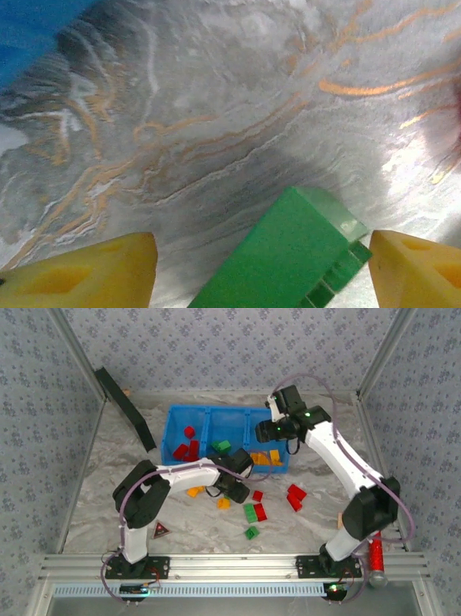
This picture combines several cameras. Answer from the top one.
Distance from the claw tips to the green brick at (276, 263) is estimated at 0.012 metres.
